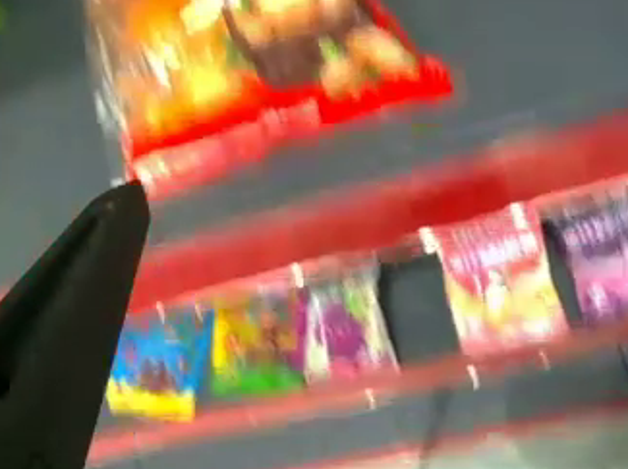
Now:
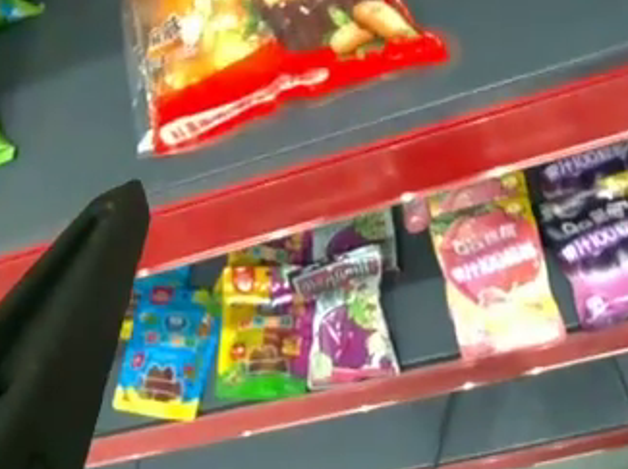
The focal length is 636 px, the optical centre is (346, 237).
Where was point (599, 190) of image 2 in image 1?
hidden
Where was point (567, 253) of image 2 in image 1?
[569, 242]
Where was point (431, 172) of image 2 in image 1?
[435, 215]
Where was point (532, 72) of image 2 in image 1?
[546, 109]
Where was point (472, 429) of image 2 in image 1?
[470, 406]
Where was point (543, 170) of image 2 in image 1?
hidden
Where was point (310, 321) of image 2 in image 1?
[305, 316]
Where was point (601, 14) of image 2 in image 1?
[624, 40]
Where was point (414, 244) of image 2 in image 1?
hidden
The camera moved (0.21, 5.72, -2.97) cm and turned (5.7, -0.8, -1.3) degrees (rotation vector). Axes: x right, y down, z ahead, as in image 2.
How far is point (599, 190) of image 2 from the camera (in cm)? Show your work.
Match in image 1: hidden, so can't triangulate
Depth ≈ 70.6 cm
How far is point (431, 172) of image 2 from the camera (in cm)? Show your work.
Match in image 1: (435, 215)
Lens distortion: small
With the camera's turn undone = (435, 215) rotated by (-5.7, 0.8, 1.3) degrees = (444, 280)
Shift in y = 280 - 172 = 108 px
Pixels from centre = 280 - 237 = 43 px
Depth = (focal length * move down - pixels from centre * move ahead) / shift = (636 * 5.72 - 43 * (-2.97)) / 108 = (3637.92 - (-127.71)) / 108 = 3765.63 / 108 = 34.9 cm
